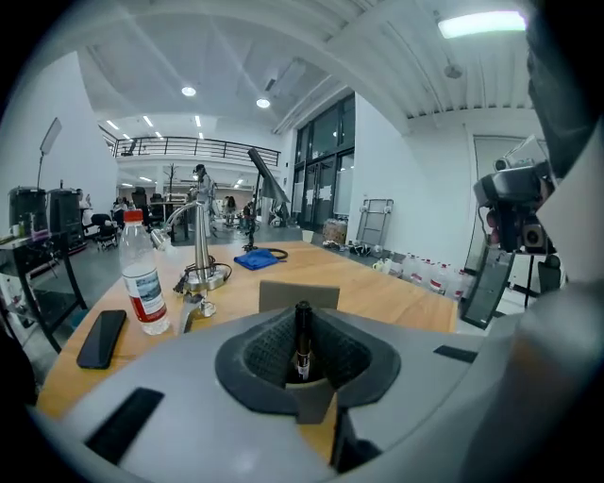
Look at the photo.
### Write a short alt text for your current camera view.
Fisheye view over a gripper of a wooden table in a bright, open workshop.

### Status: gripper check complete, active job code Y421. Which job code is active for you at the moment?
The active job code is Y421.

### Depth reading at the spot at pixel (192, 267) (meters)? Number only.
0.4

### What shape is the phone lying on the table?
A rectangle with rounded corners

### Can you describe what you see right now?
I see a wooden table with a bottle, a phone, a metal stand and a blue cloth-like item on it, in a large white workspace with a railed upper level, and my gripper is in the foreground.

